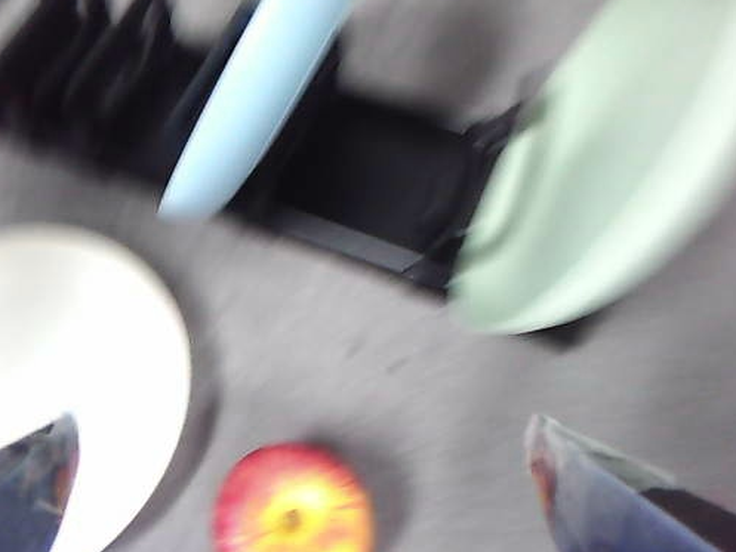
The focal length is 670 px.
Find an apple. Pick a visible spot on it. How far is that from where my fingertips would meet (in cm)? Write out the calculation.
Where the fingertips would meet: at (305, 434), depth ≈ 13.4 cm
Apple: at (292, 523), depth ≈ 28.1 cm
Forward = object depth - fingertip depth = 28.1 - 13.4 = 14.7 cm
Right of the fingertips ≈ -0.6 cm
Down from the fingertips ≈ 6.6 cm
Distance = sqrt(forward^2 + right^2 + down^2) = sqrt(14.7^2 + (-0.6)^2 + 6.6^2) = 16.1 cm
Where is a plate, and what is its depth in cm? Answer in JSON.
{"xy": [25, 326], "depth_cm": 39.0}
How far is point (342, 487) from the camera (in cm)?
28.3
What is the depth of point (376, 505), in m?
0.337
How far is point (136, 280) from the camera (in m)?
0.373
